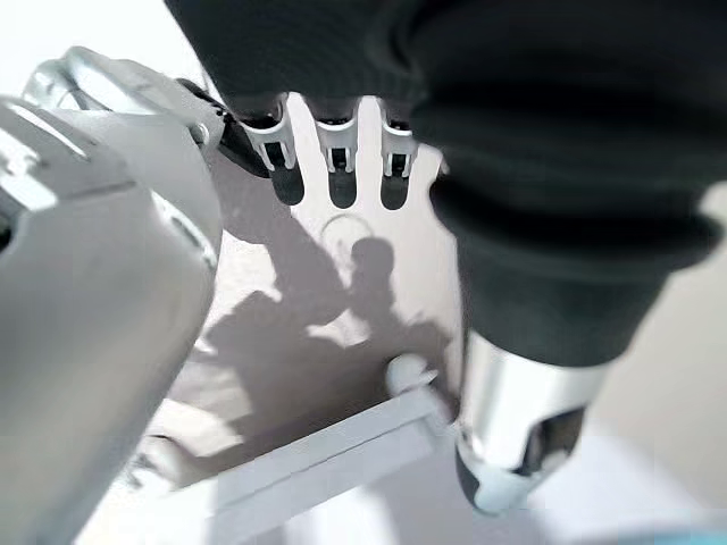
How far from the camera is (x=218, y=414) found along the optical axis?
827mm

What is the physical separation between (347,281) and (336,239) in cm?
9.9

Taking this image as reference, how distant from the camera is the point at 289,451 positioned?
0.726 m

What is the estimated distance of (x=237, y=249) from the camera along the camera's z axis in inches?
28.64

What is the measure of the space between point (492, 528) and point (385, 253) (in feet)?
1.767

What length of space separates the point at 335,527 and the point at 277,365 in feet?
1.237

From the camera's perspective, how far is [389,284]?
0.824m

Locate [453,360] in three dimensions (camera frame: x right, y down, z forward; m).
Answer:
(0.257, 0.158, 0.922)

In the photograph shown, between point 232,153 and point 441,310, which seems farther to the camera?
point 441,310

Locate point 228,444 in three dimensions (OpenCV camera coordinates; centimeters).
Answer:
(-30.9, 35.0, 85.8)

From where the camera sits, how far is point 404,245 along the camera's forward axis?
2.637 ft

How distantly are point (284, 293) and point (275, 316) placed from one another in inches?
2.24

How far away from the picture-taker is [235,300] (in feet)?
2.487

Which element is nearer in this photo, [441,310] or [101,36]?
[101,36]

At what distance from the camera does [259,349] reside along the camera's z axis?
80.5 centimetres

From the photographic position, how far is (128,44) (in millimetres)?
564

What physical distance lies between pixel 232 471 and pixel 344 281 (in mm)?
457

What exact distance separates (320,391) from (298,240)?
37.8 centimetres

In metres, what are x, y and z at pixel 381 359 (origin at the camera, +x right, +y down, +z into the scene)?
(0.062, 0.149, 0.882)

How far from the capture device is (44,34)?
0.530 meters

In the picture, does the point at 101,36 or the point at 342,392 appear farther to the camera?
the point at 342,392
